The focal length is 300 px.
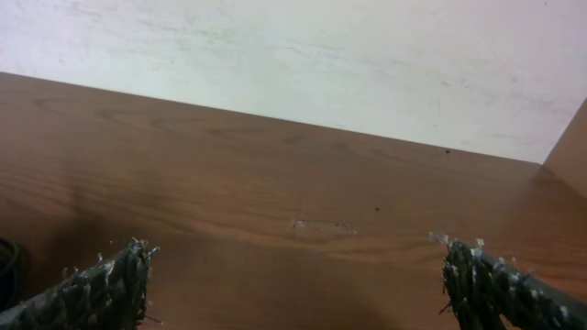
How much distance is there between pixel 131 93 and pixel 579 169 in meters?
0.873

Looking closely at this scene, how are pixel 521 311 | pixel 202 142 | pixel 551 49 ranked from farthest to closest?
pixel 551 49 > pixel 202 142 > pixel 521 311

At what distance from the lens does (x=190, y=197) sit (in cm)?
36.5

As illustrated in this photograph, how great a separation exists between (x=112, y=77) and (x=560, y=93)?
33.77 inches

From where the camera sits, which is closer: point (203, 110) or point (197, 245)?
point (197, 245)

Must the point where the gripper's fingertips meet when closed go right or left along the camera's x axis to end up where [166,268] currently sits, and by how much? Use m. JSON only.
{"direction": "left", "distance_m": 0.116}

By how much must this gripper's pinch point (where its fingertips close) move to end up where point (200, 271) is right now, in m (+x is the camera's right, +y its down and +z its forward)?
(-0.085, 0.067, 0.184)

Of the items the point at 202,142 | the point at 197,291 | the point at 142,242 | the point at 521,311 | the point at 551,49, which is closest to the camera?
the point at 521,311

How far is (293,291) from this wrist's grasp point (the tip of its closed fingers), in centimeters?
20.1

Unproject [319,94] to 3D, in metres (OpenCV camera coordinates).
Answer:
(0.056, -0.133, 0.577)

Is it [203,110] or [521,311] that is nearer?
[521,311]

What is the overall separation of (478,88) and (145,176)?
0.590 m

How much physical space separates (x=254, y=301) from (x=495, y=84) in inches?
22.61

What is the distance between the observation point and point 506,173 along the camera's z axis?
0.566 metres

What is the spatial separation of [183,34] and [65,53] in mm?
239

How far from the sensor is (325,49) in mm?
537

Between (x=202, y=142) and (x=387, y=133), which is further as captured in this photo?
(x=387, y=133)

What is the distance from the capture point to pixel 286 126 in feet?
1.913

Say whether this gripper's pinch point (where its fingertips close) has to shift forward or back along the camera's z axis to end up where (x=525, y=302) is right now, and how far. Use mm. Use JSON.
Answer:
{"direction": "back", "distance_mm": 33}

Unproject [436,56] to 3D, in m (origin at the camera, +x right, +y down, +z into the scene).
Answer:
(0.262, -0.194, 0.534)

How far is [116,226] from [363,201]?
0.304 m

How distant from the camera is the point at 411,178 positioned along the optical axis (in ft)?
1.617

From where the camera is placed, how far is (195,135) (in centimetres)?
49.6

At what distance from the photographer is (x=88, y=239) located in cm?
28.8

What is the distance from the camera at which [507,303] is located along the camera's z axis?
6.6cm

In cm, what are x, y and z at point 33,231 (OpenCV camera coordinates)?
(-24.9, 6.6, 28.5)

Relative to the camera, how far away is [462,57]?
0.532m
